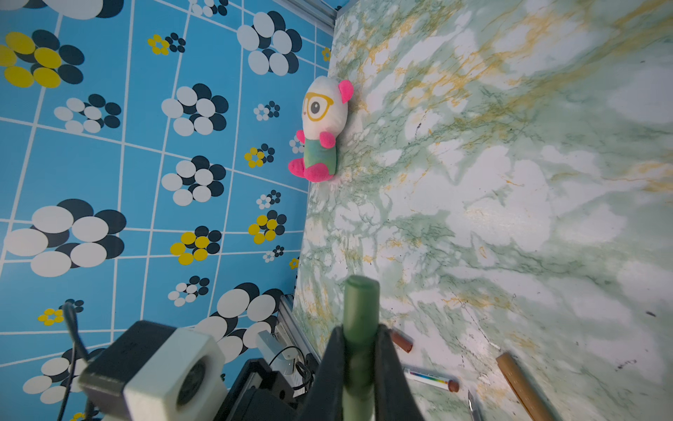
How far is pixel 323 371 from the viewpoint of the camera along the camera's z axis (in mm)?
67

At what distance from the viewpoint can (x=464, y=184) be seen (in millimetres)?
270

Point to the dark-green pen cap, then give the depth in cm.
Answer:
(358, 313), 8.0 cm

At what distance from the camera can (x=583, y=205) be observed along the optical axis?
18.9 centimetres

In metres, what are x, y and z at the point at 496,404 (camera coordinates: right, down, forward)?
(0.136, 0.182, 0.227)

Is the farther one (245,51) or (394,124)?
(245,51)

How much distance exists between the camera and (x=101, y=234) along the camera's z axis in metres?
0.450

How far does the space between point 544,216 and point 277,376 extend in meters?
0.261

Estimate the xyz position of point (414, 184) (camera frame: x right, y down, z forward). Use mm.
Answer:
(82, -26, 328)

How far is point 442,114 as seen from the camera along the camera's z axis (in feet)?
0.986

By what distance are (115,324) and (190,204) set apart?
273 mm

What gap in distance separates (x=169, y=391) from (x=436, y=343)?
268 mm

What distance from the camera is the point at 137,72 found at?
1.428ft

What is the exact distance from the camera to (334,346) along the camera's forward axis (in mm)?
77

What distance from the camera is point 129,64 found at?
1.402 feet

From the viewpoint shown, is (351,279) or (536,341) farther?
(536,341)

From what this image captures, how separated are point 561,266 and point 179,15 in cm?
69.7

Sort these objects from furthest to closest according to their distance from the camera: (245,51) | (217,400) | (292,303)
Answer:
1. (292,303)
2. (245,51)
3. (217,400)
